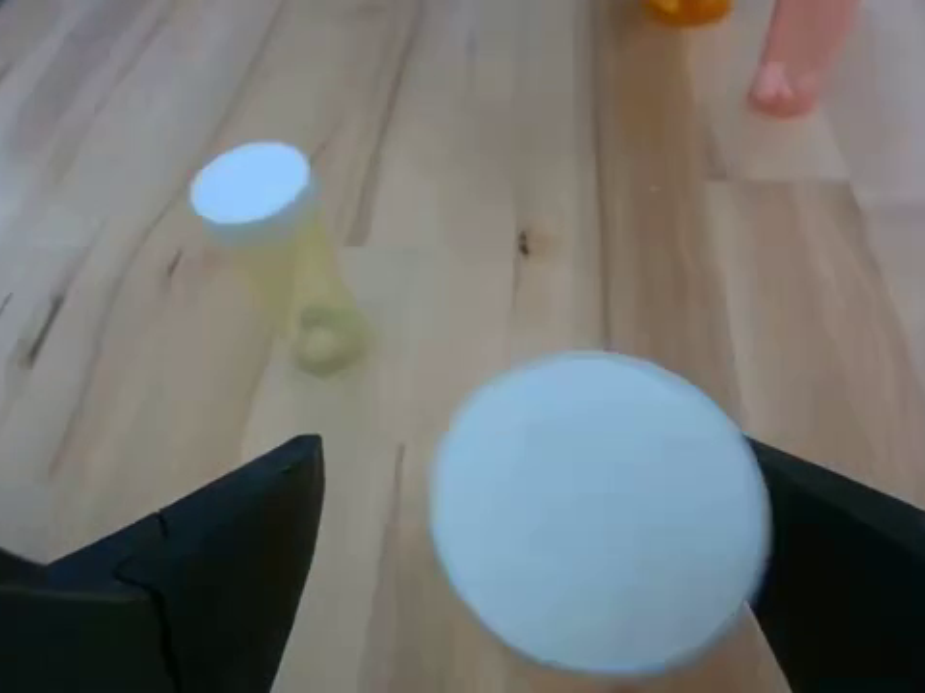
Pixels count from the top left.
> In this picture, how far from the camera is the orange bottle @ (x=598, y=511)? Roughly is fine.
81 mm
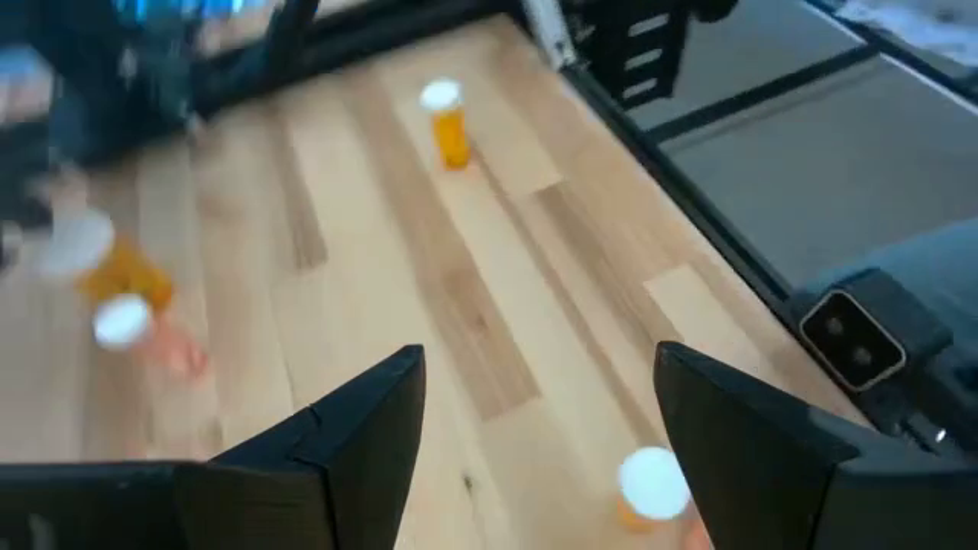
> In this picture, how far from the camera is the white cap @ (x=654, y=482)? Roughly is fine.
190 mm
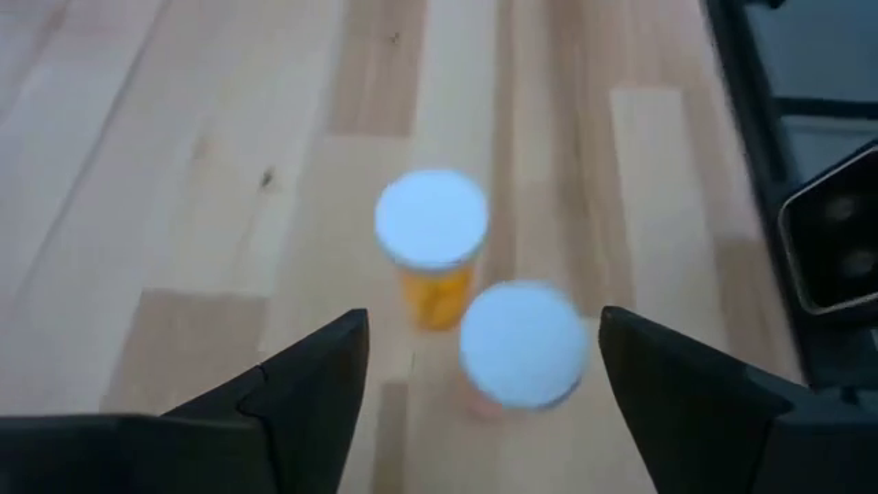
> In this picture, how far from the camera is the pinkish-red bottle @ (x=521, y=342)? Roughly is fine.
92 mm
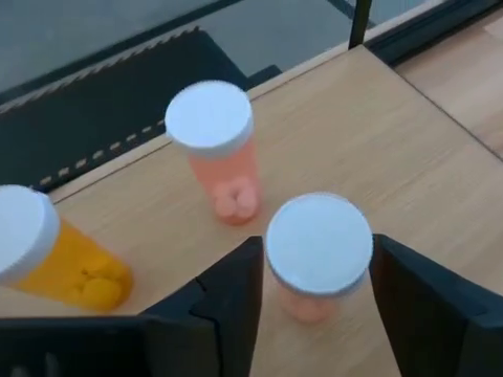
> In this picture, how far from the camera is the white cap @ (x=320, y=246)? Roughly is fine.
82 mm
